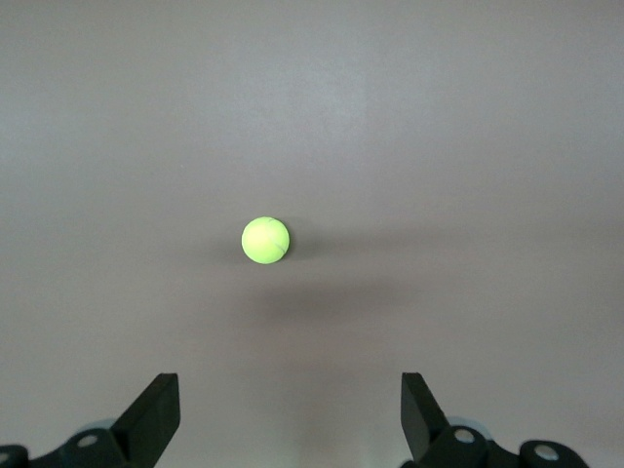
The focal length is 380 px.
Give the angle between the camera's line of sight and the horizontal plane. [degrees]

approximately 78 degrees

